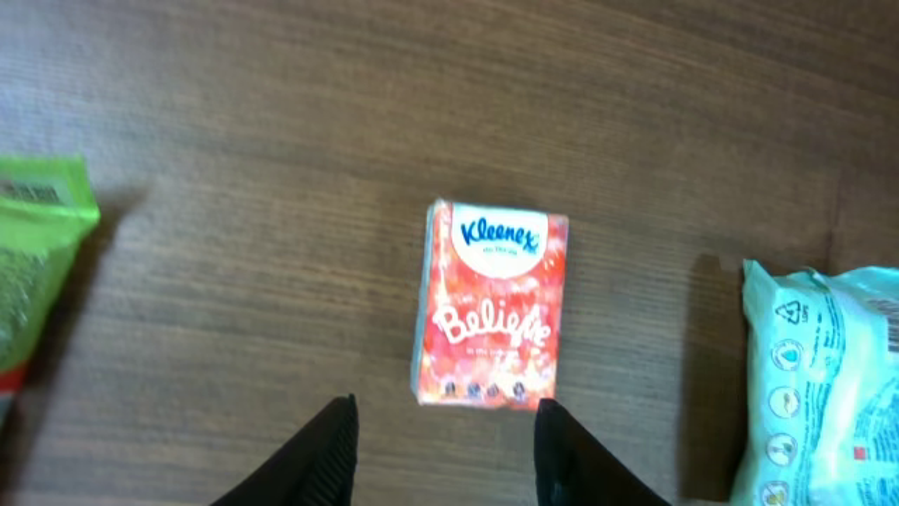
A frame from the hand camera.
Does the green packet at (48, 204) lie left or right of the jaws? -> Left
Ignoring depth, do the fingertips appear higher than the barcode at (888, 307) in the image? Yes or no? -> No
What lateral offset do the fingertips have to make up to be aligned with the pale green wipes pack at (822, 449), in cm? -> Right: 15.5 cm
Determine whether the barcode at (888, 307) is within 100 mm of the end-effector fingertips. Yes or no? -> No
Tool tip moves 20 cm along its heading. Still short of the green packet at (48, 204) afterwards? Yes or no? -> No
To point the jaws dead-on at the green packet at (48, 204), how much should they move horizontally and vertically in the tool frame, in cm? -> Left: 13.5 cm, up: 2.2 cm
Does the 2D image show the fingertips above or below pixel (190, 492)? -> Above
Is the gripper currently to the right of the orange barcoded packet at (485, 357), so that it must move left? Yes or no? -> No
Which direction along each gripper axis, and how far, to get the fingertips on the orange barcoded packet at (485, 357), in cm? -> Right: 1.4 cm, down: 2.8 cm, forward: 5.8 cm
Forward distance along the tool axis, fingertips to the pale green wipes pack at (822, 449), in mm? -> 65 mm
